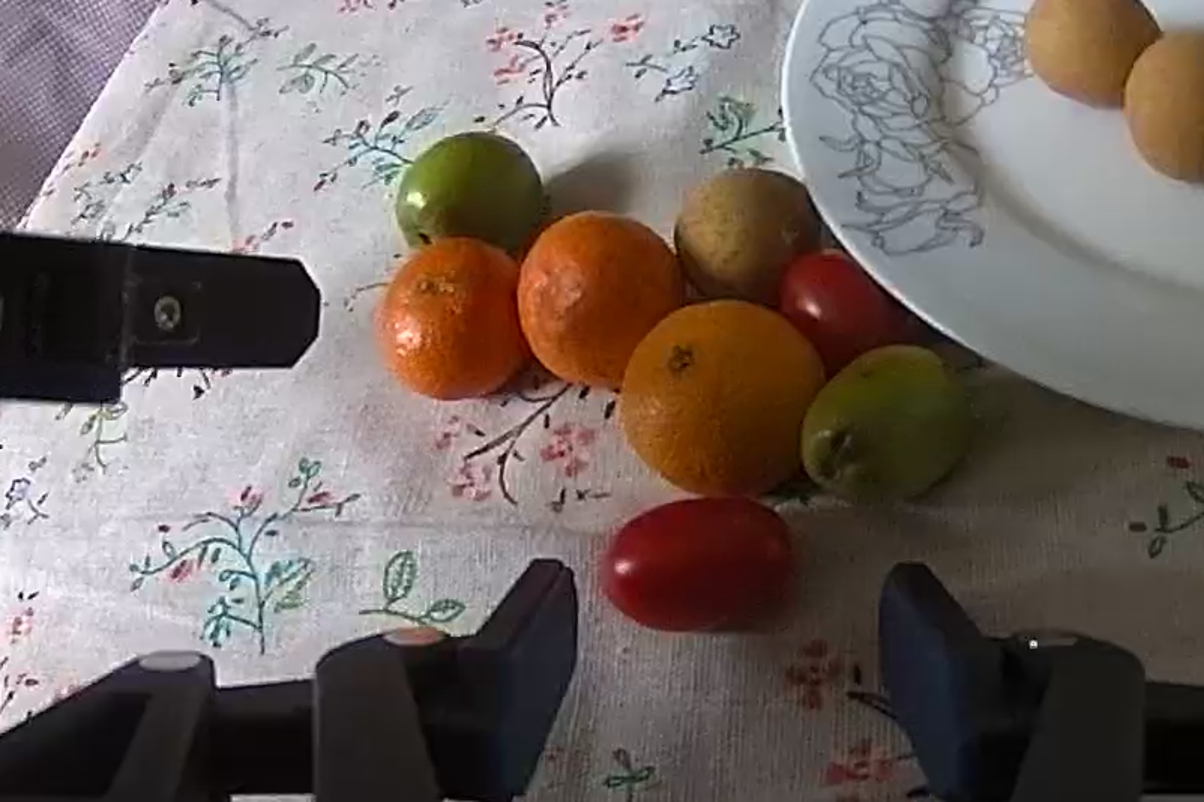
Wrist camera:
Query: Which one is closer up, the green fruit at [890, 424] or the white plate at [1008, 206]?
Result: green fruit
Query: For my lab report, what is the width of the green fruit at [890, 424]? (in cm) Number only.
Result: 2.7
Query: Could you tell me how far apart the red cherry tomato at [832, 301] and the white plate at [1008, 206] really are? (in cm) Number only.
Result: 4.3
